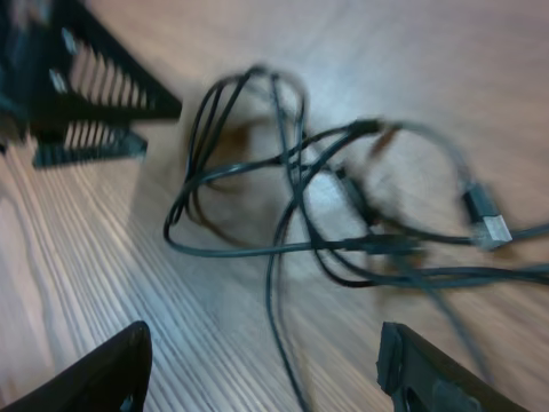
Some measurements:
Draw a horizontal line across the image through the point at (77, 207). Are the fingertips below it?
Yes.
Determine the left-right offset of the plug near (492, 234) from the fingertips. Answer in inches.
Looks like 3.9in to the right.
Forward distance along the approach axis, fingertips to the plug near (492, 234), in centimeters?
Roughly 7.4cm.
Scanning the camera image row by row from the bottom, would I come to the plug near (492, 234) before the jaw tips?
No.
